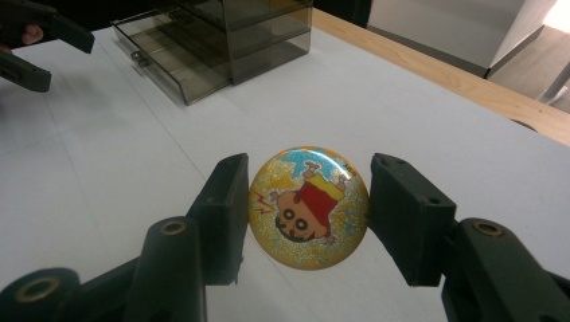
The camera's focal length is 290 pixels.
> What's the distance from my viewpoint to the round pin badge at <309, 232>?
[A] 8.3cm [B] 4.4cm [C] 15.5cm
A
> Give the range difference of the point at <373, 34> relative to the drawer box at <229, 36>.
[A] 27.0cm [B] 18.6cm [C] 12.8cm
B
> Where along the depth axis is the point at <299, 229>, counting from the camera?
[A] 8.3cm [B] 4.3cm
A
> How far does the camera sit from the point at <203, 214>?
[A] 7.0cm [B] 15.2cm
A
